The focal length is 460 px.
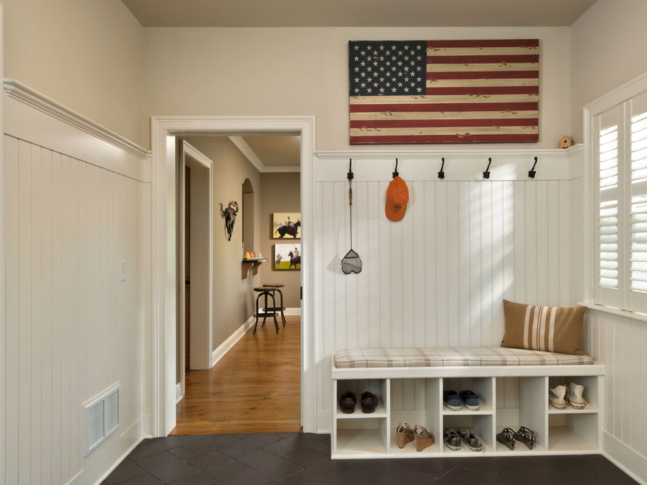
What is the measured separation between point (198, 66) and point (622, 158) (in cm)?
266

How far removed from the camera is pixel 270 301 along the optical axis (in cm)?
823

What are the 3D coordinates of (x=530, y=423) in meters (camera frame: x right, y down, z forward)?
(1.32, 1.16, 2.91)

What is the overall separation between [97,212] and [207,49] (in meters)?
1.37

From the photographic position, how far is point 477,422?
295cm

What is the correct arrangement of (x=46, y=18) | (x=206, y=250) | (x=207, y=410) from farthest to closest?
(x=206, y=250) → (x=207, y=410) → (x=46, y=18)

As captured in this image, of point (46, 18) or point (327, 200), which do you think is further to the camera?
point (327, 200)

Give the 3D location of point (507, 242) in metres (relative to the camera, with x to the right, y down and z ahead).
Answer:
(1.23, 0.00, 3.07)

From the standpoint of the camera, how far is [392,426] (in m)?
3.03

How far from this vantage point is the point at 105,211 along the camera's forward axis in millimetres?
2542

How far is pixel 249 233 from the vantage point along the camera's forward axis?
780cm

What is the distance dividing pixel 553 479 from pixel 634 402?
60 cm

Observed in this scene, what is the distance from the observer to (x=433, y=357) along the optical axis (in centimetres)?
276

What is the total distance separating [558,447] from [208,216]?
354 cm

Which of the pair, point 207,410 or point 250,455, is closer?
point 250,455

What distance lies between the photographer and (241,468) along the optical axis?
8.52 feet

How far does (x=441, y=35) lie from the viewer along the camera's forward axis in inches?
122

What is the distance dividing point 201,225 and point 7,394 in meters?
2.97

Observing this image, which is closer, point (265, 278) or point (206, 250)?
point (206, 250)

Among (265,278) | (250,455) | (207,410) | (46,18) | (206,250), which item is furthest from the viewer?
(265,278)

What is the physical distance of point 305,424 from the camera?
3.08m

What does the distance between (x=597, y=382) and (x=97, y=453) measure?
9.39 ft

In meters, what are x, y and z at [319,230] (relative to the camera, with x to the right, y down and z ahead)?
(-0.02, -0.08, 3.07)
